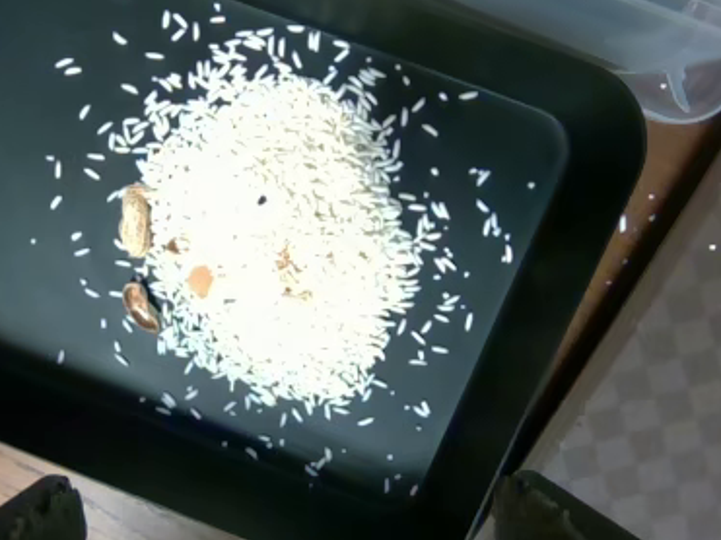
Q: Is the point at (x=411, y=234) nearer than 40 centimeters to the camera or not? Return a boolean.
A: True
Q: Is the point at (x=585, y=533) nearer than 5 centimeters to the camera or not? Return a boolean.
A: False
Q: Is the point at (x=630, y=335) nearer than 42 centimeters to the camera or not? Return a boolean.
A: True
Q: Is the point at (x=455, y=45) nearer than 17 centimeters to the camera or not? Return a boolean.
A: False
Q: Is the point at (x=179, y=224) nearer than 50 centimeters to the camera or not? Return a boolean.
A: True
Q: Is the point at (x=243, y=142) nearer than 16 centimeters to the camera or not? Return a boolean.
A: False
